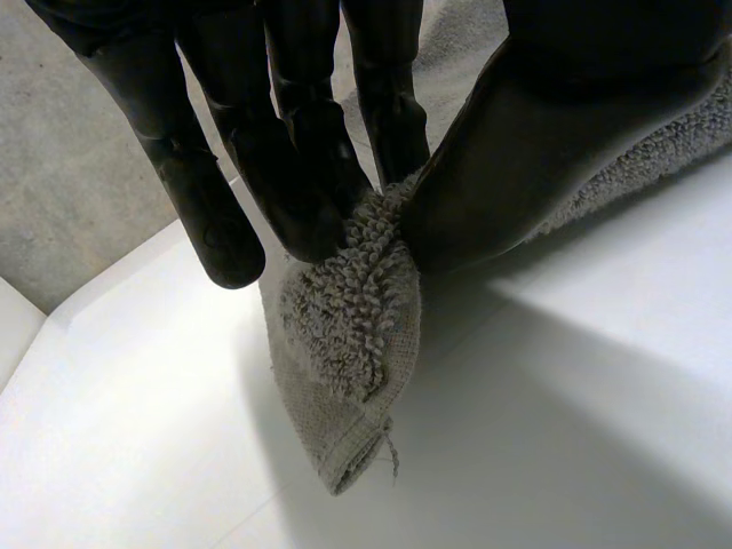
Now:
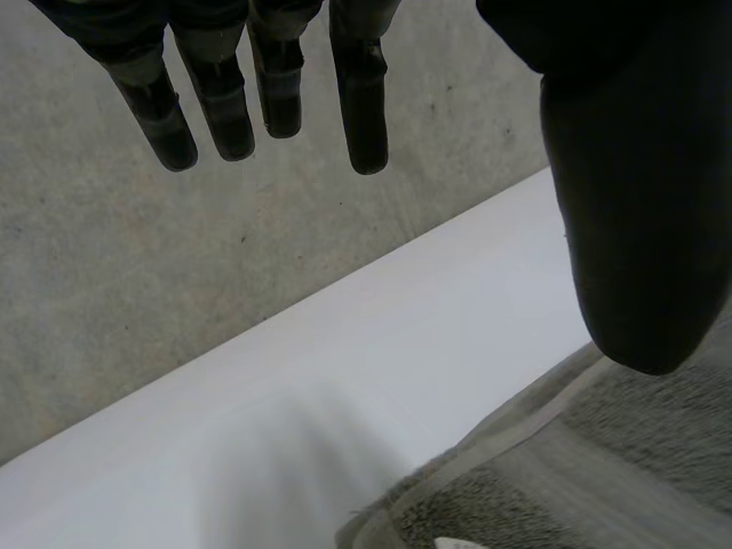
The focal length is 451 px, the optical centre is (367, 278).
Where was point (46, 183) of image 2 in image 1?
[39, 47]
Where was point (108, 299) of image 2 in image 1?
[119, 152]
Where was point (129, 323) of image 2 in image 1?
[142, 172]
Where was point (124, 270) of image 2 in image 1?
[126, 125]
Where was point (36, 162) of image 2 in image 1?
[24, 27]
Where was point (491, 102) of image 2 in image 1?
out of view
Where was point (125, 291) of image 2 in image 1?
[132, 144]
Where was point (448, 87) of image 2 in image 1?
out of view
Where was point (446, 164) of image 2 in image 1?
out of view
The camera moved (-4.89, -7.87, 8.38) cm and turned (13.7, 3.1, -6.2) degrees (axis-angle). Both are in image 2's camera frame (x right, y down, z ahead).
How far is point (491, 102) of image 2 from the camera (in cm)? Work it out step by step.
Match in image 1: out of view, so can't triangulate
Depth ≈ 64.7 cm
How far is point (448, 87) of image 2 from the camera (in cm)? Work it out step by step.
Match in image 1: out of view, so can't triangulate
Depth ≈ 61.4 cm
